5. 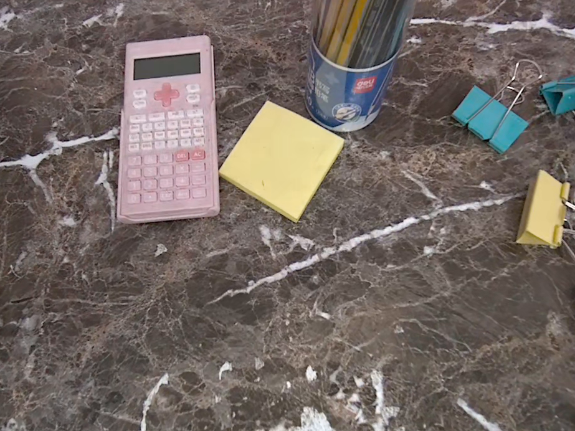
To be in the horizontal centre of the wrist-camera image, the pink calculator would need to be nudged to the right.
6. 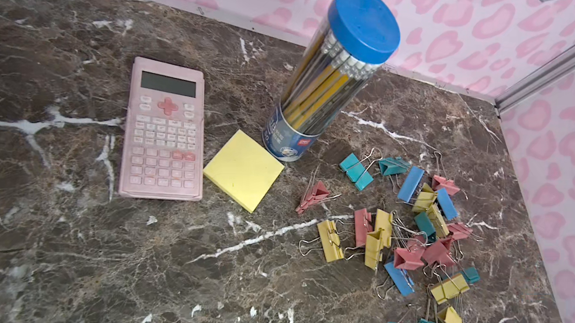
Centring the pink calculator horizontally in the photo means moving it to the right.
